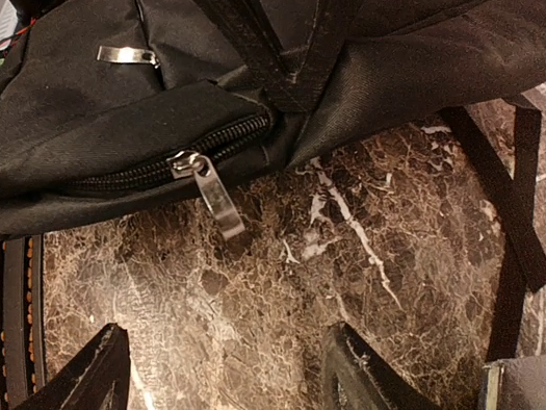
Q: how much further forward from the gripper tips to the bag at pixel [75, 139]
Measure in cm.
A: 5.4
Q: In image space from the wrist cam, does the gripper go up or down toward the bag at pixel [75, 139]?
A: up
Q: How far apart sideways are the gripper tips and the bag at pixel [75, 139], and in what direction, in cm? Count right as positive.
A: -5.6
